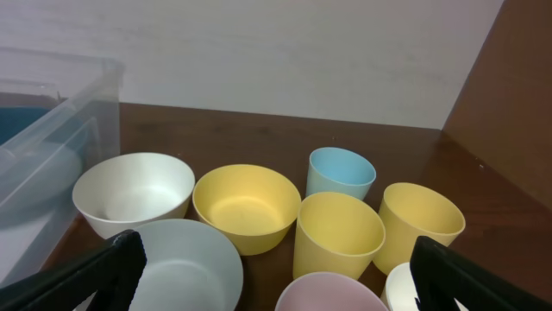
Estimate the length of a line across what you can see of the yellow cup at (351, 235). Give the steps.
Physical size ~ 7.3 cm
Endpoints: (296, 234), (385, 236)
Apparent size = sqrt((385 - 296)**2 + (236 - 234)**2) = 89 px
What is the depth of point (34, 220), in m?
0.240
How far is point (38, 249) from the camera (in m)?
0.257
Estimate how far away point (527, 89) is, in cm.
49.1
